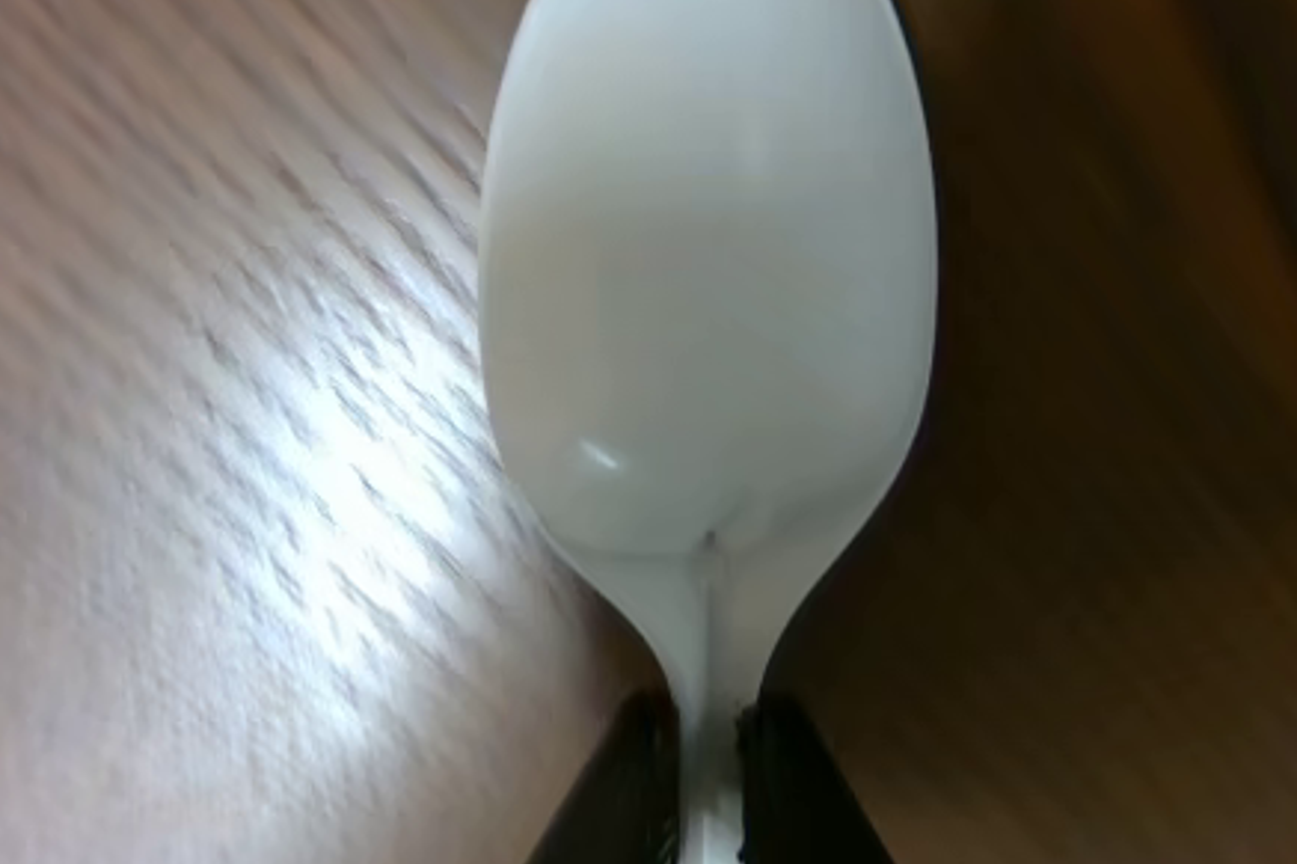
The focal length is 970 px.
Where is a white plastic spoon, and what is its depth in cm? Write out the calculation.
Pixel: (707, 191)
Edges: (488, 400), (921, 400)
Apparent size = 921 - 488 = 433 px
Physical size ~ 3.8 cm
Depth = focal length * physical size / apparent size = 970 * 3.8 / 433 = 8.5 cm
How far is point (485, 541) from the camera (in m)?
0.093
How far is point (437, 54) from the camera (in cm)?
7.6
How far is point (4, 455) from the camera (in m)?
0.090
